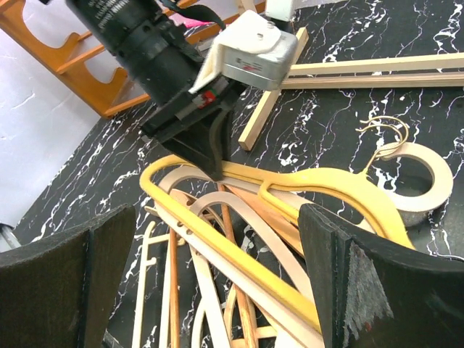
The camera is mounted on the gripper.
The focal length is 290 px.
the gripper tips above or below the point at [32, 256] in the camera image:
above
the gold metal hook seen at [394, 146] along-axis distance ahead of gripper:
14.4cm
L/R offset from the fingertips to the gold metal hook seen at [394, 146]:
19.3cm to the right
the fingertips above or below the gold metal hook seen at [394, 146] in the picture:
below
